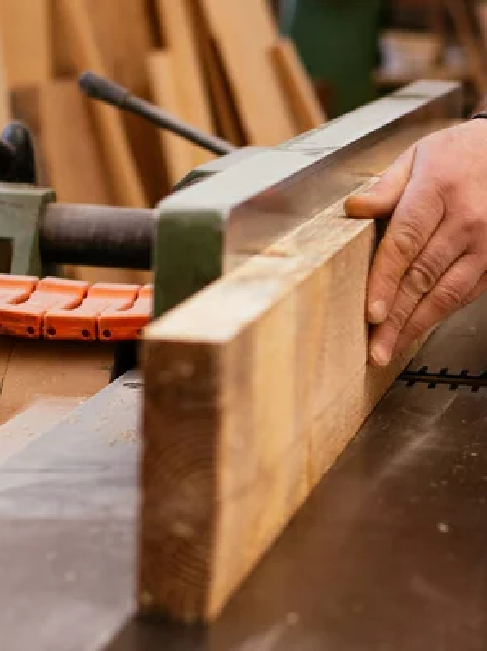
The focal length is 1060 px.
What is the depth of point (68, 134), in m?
2.732
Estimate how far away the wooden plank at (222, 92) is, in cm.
322.1
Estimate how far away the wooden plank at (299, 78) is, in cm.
326.6
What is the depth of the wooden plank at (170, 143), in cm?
296.7
